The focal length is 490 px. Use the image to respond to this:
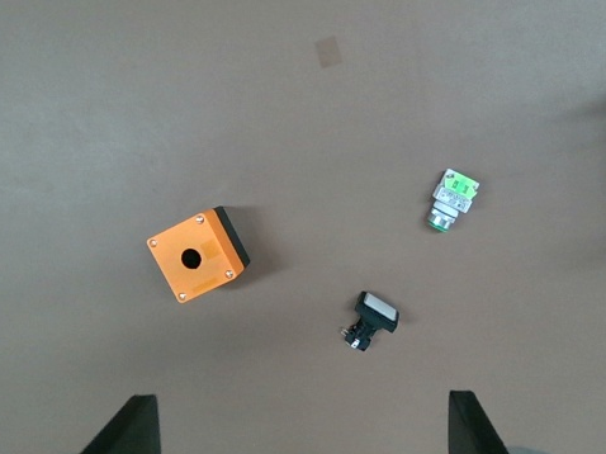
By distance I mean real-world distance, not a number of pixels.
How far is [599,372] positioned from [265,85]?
504 mm

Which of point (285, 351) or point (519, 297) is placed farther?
point (285, 351)

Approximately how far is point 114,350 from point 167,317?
0.08 m

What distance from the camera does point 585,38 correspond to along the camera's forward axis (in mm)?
489

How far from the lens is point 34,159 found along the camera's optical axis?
59.6 centimetres

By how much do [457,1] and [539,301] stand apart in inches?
13.47

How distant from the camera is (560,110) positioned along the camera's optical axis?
505 millimetres

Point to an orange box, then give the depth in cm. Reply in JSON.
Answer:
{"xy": [197, 254], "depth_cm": 53.2}

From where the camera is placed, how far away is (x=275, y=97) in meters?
0.54

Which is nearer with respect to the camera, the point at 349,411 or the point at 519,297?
the point at 519,297

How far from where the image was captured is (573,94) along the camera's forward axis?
1.642ft

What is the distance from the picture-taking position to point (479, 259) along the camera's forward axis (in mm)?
544

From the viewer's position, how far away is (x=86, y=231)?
60.2 cm

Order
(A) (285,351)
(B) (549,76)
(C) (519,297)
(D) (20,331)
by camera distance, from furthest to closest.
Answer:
(D) (20,331), (A) (285,351), (C) (519,297), (B) (549,76)

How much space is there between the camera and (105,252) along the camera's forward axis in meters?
0.60

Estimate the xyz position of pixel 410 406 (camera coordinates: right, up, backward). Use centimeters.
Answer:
(12.9, -21.6, -58.6)

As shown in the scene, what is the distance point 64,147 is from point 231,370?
1.081ft

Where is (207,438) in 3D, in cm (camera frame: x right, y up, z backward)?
(-12.0, -26.5, -62.9)
